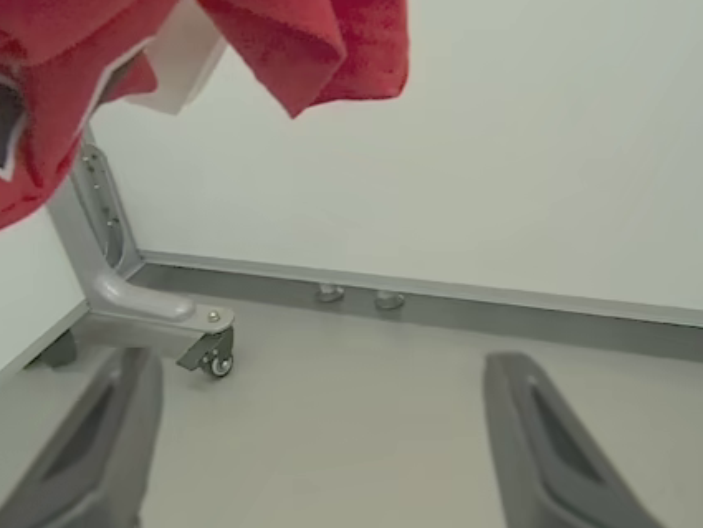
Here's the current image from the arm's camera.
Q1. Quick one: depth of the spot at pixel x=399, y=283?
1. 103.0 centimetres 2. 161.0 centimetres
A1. 1.

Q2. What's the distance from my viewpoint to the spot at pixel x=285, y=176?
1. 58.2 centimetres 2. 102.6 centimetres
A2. 2.

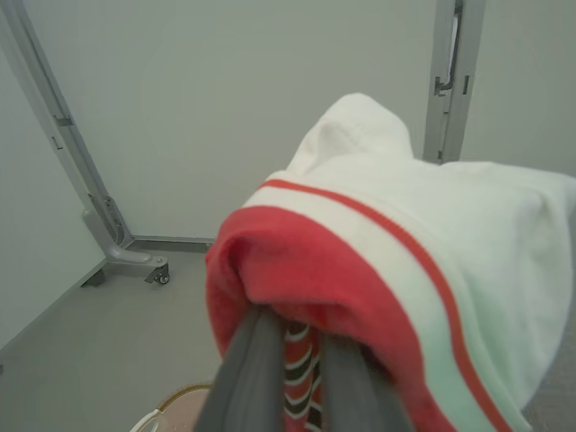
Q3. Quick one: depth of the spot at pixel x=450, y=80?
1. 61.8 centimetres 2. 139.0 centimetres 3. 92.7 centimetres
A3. 1.

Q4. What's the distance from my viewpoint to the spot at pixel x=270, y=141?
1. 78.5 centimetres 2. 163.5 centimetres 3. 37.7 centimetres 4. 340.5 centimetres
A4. 1.

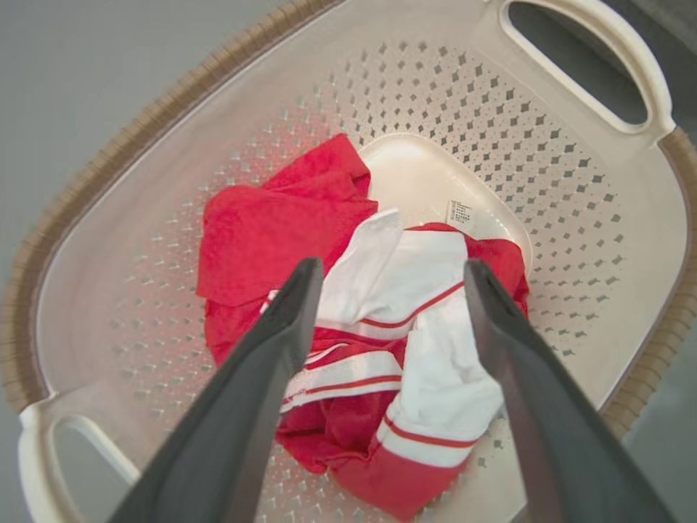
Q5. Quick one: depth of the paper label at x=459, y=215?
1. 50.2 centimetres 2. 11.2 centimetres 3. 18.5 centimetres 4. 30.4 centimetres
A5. 4.

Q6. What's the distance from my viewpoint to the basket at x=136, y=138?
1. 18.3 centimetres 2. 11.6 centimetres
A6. 1.

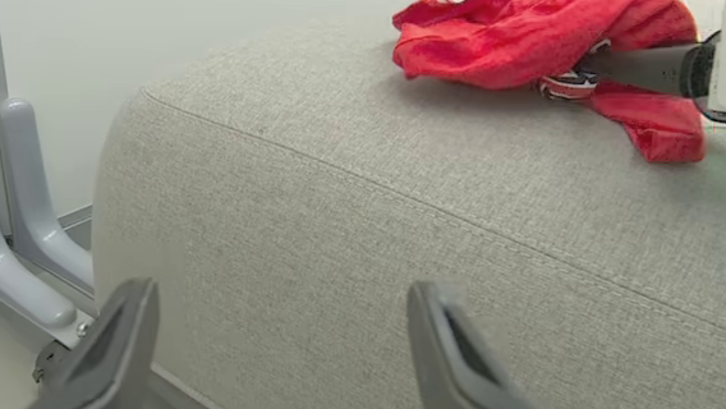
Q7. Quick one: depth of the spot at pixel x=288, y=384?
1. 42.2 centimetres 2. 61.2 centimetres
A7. 1.

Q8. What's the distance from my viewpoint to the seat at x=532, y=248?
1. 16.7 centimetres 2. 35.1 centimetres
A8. 2.

